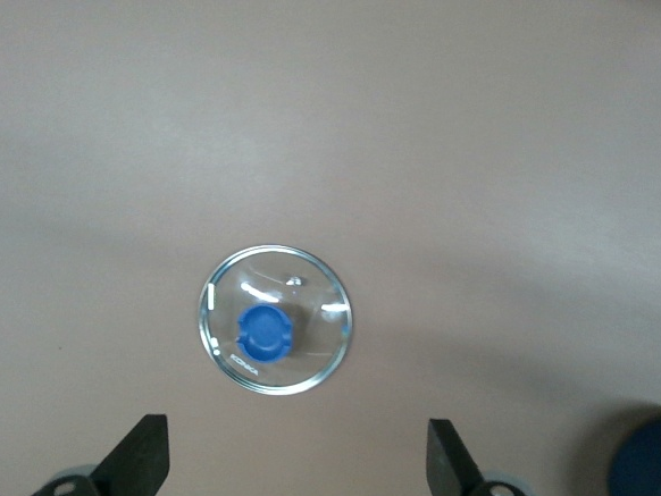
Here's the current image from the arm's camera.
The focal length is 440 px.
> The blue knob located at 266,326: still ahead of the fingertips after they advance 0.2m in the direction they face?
yes
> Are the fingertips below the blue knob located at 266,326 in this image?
yes
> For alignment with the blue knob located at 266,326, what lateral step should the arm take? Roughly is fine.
5cm left
